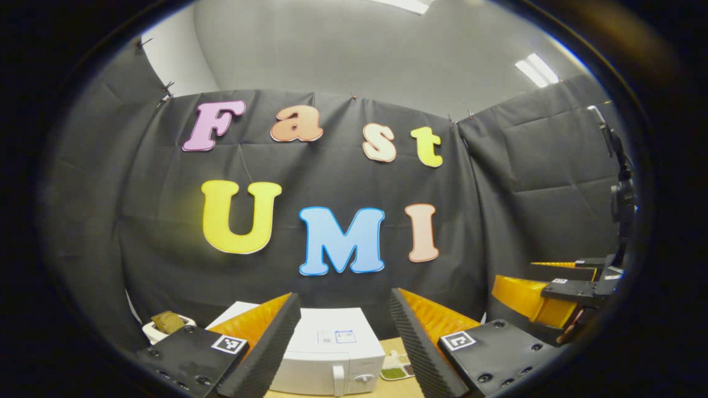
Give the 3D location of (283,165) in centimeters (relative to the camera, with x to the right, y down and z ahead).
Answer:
(-30.8, -16.6, 81.4)

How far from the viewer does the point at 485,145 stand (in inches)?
37.77

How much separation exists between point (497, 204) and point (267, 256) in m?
1.11

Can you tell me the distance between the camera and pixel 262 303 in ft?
1.97

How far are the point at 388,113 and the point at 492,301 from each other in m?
1.31

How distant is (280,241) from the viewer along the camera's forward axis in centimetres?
70.8

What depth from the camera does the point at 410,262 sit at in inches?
32.50

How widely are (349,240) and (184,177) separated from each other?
0.80 m

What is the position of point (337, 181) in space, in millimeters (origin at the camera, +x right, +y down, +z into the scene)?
(-71, -88, 860)

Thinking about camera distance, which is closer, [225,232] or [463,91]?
[225,232]

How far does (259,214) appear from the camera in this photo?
27.86 inches

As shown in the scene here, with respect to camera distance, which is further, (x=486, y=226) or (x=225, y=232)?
(x=486, y=226)

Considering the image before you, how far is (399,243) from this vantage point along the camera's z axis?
2.767ft

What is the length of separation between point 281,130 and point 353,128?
376mm

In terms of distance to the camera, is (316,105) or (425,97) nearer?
(316,105)

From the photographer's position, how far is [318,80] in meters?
2.02

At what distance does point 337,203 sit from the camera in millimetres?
826

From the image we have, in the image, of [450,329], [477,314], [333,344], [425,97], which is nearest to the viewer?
[450,329]

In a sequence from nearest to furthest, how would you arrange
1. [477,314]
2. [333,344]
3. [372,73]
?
[333,344], [477,314], [372,73]

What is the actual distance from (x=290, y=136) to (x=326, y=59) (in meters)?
1.77

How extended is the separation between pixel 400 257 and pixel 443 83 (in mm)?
2512

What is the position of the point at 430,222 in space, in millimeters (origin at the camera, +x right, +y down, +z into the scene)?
(377, 126, 909)

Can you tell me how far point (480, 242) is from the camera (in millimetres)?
856
